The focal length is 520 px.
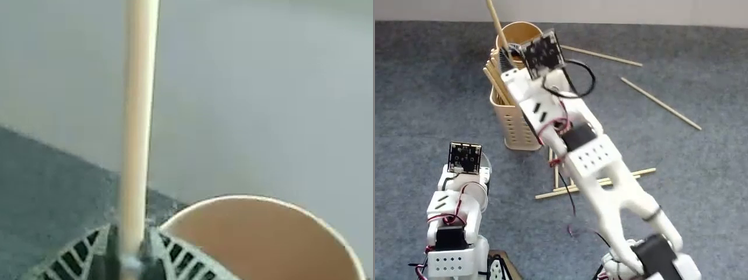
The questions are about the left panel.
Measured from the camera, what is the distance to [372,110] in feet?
1.229

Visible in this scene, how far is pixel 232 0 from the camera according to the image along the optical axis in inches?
15.28

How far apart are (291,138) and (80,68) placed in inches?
8.28

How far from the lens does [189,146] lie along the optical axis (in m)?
0.468

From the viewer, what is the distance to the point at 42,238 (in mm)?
435

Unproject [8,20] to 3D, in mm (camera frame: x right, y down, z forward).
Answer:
(-175, -117, 512)

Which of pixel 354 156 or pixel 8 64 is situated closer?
pixel 354 156

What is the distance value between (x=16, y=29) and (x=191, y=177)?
226mm

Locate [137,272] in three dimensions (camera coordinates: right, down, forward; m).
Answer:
(-0.011, 0.031, 0.122)

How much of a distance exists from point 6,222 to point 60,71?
0.152 meters

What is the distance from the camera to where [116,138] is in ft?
1.666

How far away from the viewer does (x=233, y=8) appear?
391mm

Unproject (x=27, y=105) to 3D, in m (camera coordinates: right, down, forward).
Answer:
(-0.168, -0.036, 0.550)

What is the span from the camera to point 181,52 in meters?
0.430

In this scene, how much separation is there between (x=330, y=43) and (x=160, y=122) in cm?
17.0

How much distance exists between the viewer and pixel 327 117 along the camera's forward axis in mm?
393

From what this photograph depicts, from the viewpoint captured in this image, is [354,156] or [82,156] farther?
[82,156]

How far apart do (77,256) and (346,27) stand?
29.4 centimetres

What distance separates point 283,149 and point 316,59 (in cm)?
8.1

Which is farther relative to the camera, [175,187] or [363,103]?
[175,187]

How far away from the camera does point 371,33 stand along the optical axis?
13.81 inches
